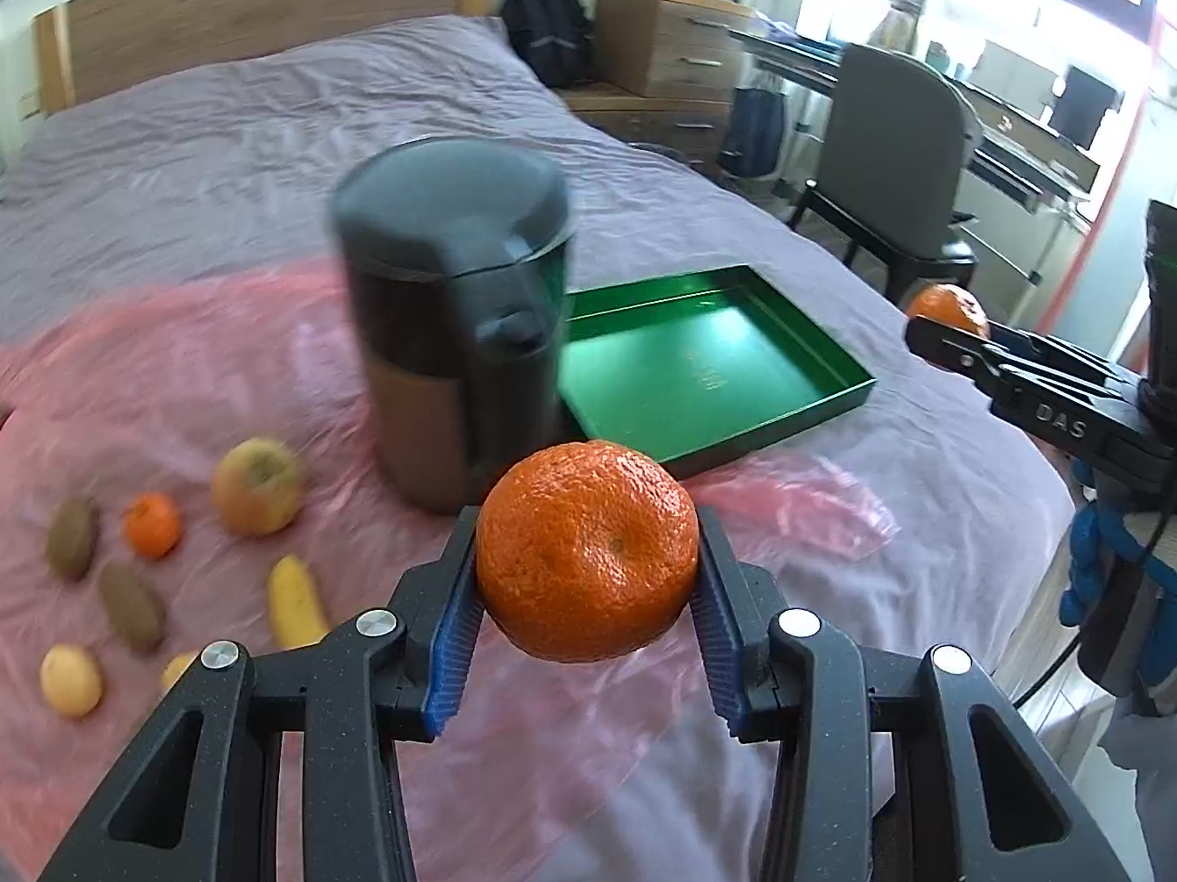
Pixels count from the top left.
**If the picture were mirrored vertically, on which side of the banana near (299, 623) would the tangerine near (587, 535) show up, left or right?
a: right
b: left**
a

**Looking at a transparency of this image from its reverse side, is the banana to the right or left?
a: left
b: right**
b

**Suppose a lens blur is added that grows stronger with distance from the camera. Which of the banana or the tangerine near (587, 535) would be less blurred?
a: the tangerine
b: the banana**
a

